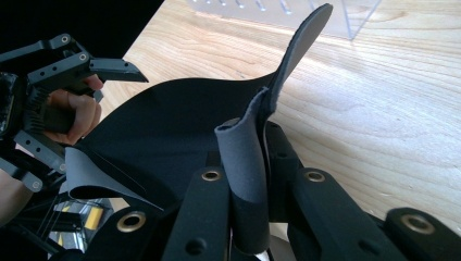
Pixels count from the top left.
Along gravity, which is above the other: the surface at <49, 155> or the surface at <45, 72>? It's the surface at <45, 72>.
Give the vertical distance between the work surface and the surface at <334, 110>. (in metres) It's 0.000 metres up.
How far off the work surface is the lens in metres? The camera is at 0.204 metres.
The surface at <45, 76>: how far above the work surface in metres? Its height is 0.161 metres.
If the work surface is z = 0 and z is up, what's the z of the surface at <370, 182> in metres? It's 0.000 metres up.
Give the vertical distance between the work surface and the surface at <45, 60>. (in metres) It's 0.164 metres up.
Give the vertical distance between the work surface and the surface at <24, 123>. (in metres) It's 0.156 metres up.
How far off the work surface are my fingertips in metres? The drop is 0.112 metres.
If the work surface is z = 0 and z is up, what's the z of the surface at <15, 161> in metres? Its height is 0.151 metres.
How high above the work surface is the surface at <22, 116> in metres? Its height is 0.159 metres.
